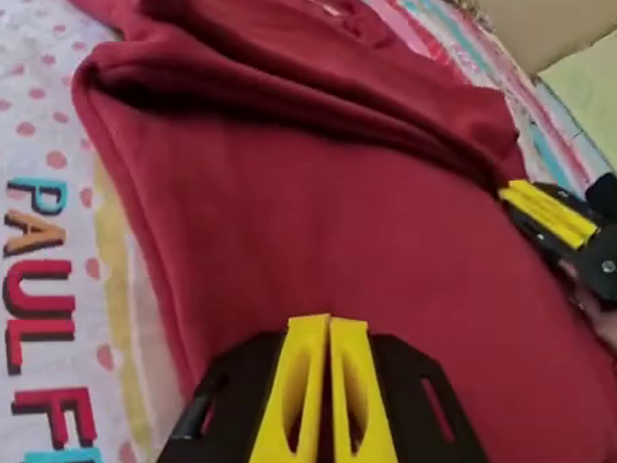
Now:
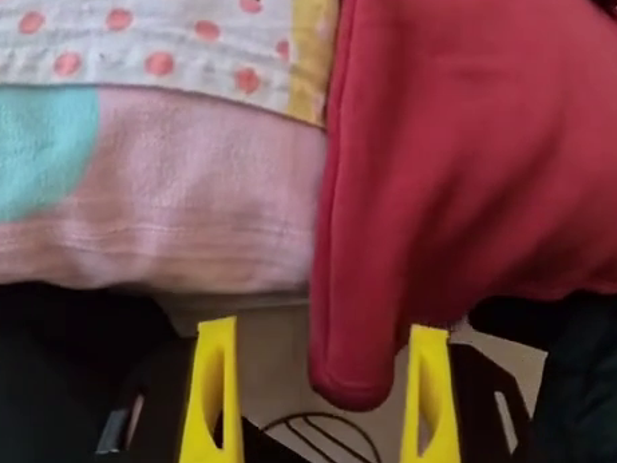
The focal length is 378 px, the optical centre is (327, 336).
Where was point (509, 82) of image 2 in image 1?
out of view
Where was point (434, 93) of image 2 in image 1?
out of view
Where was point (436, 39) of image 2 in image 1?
out of view
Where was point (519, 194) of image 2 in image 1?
out of view
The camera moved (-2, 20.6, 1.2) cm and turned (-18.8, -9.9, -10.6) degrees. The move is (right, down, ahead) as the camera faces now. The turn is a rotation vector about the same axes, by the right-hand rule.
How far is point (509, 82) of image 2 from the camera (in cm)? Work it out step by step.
Same point in image 1: out of view, so can't triangulate
Depth by eye ≈ 16.3 cm
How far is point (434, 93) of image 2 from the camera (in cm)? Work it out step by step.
Same point in image 1: out of view, so can't triangulate
Depth by eye ≈ 14.8 cm
